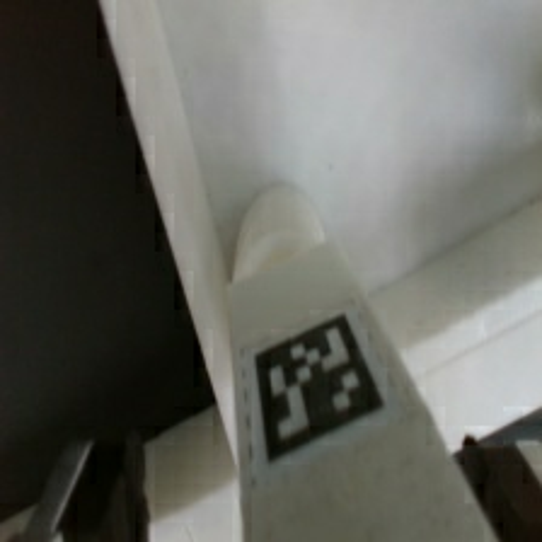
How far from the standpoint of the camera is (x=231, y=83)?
12.6 centimetres

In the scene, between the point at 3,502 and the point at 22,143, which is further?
the point at 3,502

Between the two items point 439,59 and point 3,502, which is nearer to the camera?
point 439,59

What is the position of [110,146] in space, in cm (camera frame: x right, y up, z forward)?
(-5.6, 2.3, 13.0)

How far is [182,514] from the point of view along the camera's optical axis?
13.1 cm

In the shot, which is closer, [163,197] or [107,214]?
[163,197]

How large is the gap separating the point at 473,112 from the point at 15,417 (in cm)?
18.4

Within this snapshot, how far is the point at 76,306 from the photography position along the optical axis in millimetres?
143

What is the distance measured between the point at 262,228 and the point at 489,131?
0.080m

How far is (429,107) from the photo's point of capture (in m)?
0.129

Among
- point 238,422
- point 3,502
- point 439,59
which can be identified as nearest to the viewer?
point 238,422

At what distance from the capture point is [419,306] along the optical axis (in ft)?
0.427

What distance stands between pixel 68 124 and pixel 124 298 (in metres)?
0.039

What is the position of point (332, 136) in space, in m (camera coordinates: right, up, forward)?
(0.020, 0.025, 0.131)

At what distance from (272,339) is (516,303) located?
3.19 inches

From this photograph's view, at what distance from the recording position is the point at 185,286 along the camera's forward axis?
0.115 metres

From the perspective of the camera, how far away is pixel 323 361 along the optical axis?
7.8 cm

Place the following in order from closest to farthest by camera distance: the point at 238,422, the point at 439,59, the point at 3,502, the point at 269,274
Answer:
the point at 238,422 < the point at 269,274 < the point at 439,59 < the point at 3,502

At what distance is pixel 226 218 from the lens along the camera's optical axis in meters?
0.137

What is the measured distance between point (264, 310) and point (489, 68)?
0.091m

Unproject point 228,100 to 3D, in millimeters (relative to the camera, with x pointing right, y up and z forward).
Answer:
(-15, 31, 127)

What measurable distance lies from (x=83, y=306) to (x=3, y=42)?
0.182 ft

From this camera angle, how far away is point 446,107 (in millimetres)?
129
